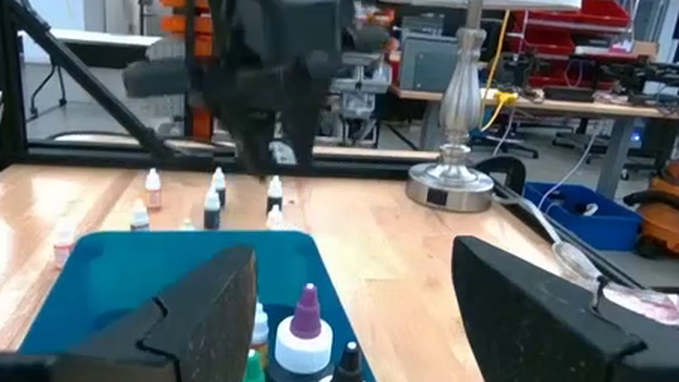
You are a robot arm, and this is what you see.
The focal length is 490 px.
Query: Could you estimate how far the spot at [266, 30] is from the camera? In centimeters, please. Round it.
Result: 27 centimeters
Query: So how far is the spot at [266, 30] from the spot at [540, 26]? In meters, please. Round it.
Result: 3.48 meters
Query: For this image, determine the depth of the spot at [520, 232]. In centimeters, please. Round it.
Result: 64 centimeters
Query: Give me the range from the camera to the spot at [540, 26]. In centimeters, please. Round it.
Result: 330 centimeters
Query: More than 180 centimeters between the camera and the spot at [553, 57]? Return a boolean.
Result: True
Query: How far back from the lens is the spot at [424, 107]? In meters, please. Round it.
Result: 2.65 meters
